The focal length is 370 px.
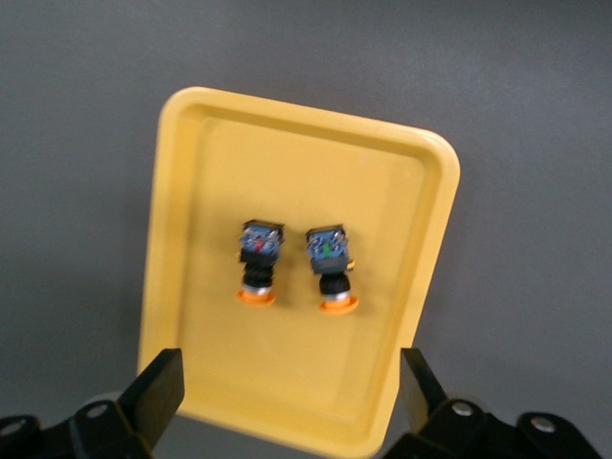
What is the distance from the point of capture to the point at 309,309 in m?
0.38

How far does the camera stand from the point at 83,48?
363 mm

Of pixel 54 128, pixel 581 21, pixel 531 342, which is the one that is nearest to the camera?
pixel 581 21

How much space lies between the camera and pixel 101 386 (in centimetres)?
44.7

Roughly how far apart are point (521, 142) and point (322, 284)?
21.5 cm

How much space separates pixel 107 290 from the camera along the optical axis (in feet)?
1.37

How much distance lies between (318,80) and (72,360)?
0.43 metres

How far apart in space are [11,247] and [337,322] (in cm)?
38.4

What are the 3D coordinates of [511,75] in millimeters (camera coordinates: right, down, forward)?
(171, -132, 310)

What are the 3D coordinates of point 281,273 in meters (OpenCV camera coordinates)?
(-0.028, 0.044, 0.378)

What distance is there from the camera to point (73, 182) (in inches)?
15.57

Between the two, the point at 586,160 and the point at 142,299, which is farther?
the point at 142,299

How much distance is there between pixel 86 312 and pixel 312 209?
11.61 inches

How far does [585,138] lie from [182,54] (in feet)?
1.21

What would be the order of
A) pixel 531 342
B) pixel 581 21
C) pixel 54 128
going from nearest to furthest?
1. pixel 581 21
2. pixel 531 342
3. pixel 54 128

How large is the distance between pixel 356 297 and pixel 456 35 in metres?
0.25

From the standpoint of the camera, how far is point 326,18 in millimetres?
323

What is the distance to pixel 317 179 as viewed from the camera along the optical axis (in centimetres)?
35.1

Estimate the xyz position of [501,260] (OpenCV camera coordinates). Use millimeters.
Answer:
(179, 28, 342)

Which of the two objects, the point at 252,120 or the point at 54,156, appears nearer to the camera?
the point at 252,120

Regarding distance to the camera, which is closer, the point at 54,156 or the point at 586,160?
the point at 586,160

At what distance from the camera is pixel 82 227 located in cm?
40.5

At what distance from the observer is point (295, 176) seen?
1.160 ft
